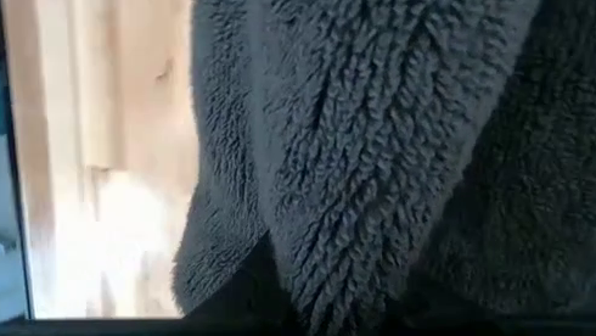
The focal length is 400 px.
Give the pixel coordinates of the towel.
(319,259)

